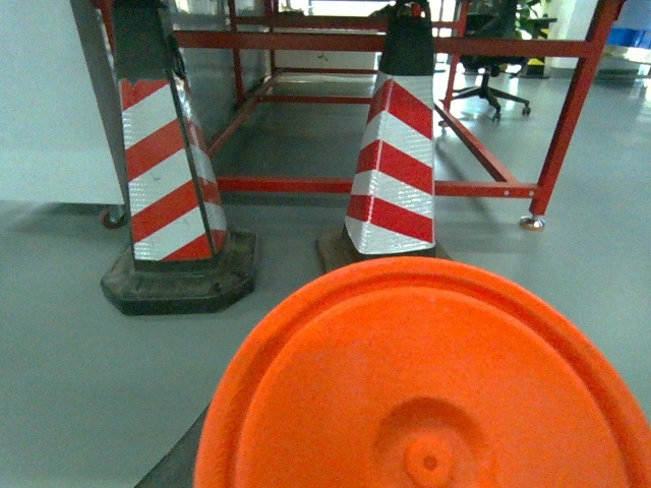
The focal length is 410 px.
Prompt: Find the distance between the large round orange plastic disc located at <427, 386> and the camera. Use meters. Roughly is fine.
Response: ~0.08 m

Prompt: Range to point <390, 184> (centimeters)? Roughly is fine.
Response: ~97 cm

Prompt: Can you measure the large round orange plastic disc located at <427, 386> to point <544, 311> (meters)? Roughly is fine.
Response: ~0.03 m

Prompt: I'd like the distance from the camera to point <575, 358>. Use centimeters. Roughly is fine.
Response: ~7 cm

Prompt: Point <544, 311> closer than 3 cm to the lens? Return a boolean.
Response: false

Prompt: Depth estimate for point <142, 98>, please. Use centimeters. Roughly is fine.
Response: ~83 cm

